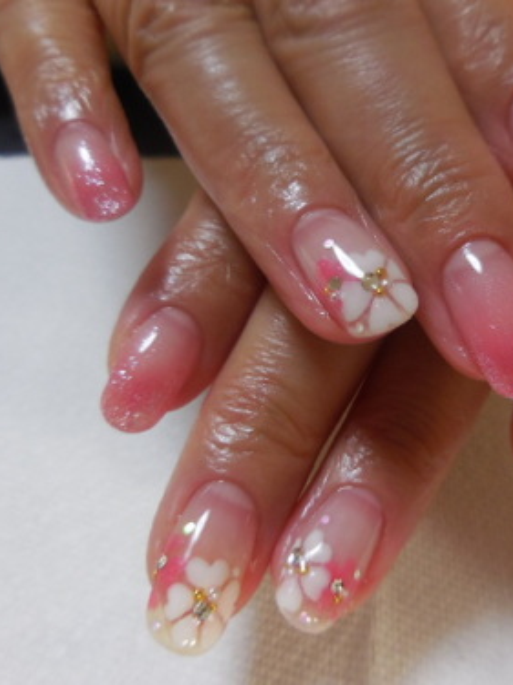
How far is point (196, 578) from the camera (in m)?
0.087
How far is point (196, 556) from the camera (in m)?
0.087
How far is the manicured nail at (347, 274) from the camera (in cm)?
9.5
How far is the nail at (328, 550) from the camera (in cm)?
9.4
